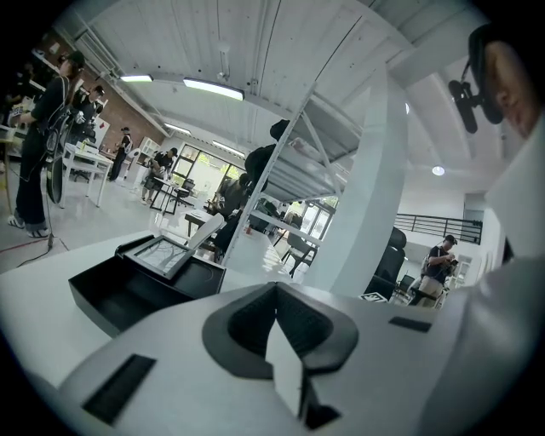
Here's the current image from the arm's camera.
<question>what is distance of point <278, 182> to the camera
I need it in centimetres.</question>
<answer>145.4 cm</answer>
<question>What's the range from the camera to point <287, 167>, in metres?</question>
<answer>0.955 m</answer>
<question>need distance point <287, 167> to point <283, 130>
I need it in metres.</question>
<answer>0.289 m</answer>
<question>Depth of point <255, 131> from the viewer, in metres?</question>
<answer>2.963 m</answer>
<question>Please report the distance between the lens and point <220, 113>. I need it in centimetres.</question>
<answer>258.0 cm</answer>
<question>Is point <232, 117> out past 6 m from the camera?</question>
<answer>no</answer>
